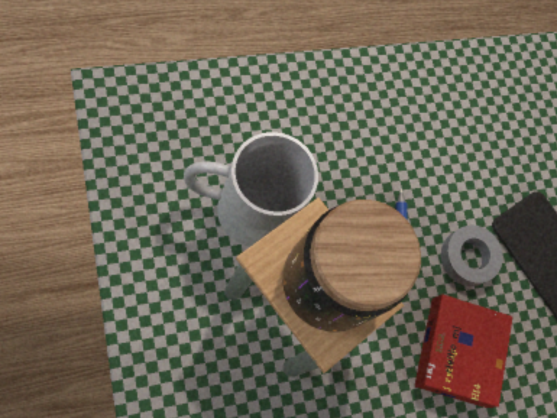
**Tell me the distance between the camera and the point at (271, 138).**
62.3 cm.

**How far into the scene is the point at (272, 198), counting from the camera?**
71.6 cm, roughly.

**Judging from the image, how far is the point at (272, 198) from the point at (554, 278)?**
Roughly 30.2 cm.

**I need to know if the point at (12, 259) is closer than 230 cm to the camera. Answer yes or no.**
Yes

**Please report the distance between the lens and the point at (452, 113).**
I'd say 78.4 cm.

